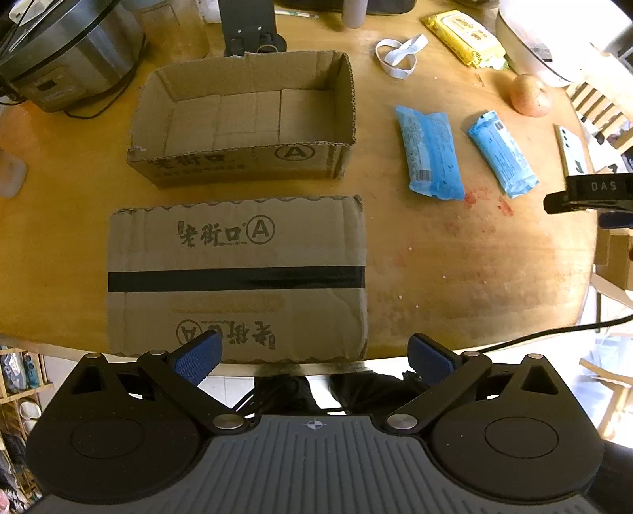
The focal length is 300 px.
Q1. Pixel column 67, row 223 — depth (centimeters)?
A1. Around 28.5 centimeters

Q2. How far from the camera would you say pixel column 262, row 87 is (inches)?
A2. Around 11.3 inches

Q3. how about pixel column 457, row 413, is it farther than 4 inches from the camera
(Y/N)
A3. N

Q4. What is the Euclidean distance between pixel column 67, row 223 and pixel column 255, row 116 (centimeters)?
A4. Around 28.5 centimeters

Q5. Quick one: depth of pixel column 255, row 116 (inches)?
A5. Around 11.5 inches

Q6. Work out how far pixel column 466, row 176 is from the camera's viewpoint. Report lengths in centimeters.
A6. Around 30.5 centimeters

